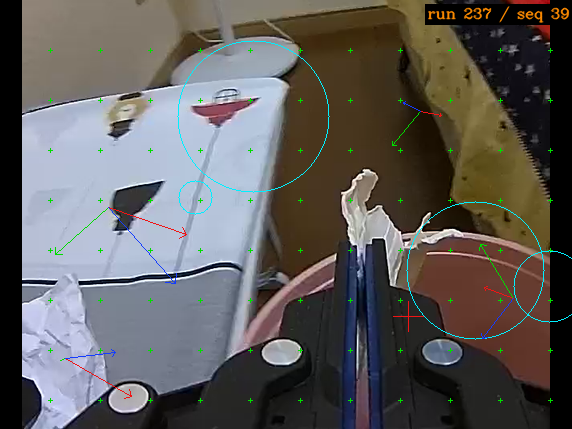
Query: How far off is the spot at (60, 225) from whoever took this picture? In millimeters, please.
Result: From the viewpoint of this photo, the spot at (60, 225) is 443 mm away.
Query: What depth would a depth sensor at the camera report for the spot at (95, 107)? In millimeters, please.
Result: Relative to the camera, the spot at (95, 107) sits at a depth of 610 mm.
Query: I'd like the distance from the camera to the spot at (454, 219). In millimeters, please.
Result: The image puts the spot at (454, 219) at a depth of 862 mm.
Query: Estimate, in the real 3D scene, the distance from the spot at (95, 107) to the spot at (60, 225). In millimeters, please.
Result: distance from the spot at (95, 107) to the spot at (60, 225) is roughly 227 mm
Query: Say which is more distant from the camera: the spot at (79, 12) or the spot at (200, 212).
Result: Of the pair the spot at (79, 12) and the spot at (200, 212), the one farther out is the spot at (79, 12).
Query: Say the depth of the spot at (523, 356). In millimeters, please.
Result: The distance from the camera to the spot at (523, 356) is 340 mm.
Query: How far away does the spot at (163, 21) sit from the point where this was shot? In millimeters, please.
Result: Along the camera's viewing axis, the spot at (163, 21) is 1426 mm out.
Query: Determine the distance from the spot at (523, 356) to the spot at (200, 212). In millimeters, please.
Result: The estimated distance from the spot at (200, 212) to the spot at (523, 356) is 285 mm.
